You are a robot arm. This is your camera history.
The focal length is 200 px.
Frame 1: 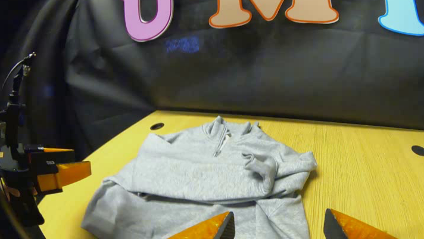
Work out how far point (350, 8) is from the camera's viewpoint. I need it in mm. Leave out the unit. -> 346
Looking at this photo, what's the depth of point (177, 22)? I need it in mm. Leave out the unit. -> 564
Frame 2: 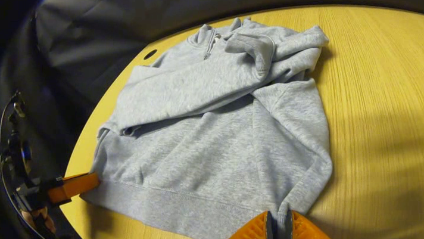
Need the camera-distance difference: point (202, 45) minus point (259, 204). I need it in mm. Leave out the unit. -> 257
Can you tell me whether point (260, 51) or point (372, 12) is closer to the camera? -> point (260, 51)
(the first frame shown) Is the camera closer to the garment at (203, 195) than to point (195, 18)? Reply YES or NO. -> YES.
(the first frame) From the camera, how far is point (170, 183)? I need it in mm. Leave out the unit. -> 337
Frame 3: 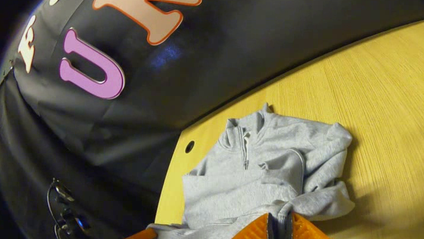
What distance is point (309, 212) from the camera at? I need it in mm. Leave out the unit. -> 126
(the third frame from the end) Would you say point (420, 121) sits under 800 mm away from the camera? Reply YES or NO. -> YES.
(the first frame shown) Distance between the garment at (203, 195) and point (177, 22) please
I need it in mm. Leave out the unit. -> 580
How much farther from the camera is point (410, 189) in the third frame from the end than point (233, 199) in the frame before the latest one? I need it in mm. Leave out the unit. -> 27
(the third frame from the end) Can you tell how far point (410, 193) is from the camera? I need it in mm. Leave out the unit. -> 190
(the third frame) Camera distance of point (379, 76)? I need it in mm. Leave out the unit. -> 276
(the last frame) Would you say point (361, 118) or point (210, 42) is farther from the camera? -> point (210, 42)
